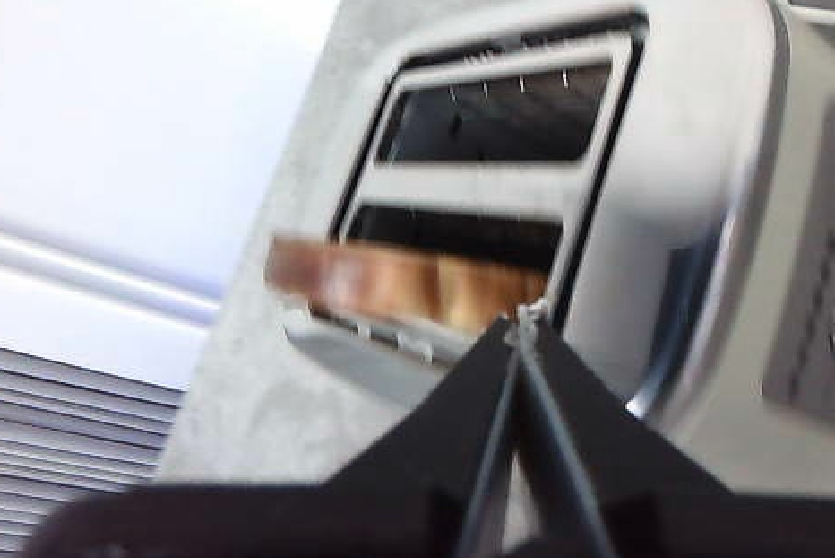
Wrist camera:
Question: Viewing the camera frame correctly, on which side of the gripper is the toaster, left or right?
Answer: right

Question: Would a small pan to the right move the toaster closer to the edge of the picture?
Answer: no

